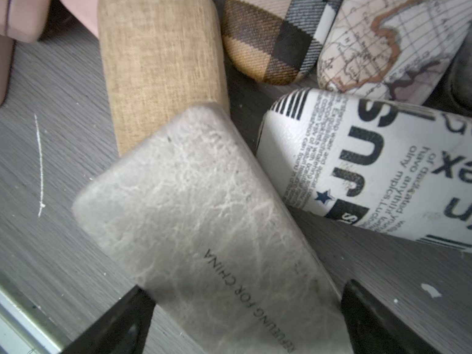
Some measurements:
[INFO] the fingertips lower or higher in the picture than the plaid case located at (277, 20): Lower.
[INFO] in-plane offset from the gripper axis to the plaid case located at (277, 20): Right: 1.0 centimetres and up: 10.5 centimetres.
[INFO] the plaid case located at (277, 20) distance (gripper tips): 12.3 centimetres.
